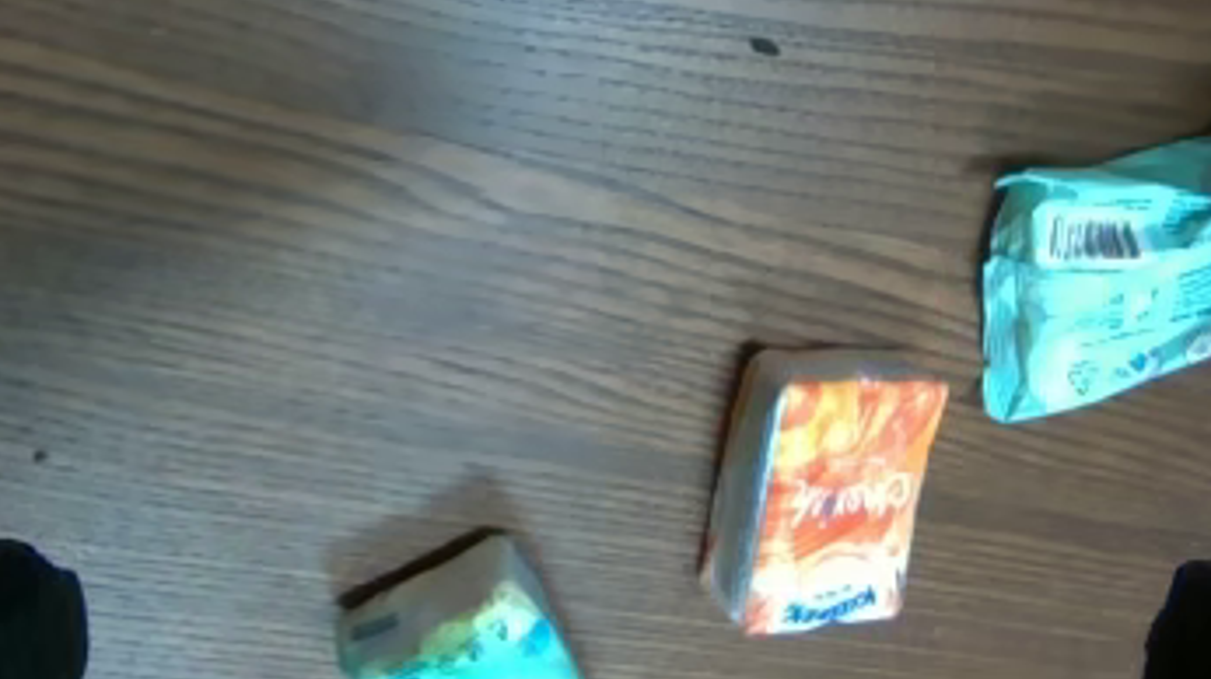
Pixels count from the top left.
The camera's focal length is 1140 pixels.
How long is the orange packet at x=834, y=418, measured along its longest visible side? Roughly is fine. 0.08 m
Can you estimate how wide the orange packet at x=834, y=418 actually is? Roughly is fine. 0.06 m
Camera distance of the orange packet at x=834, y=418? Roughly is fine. 0.30 m
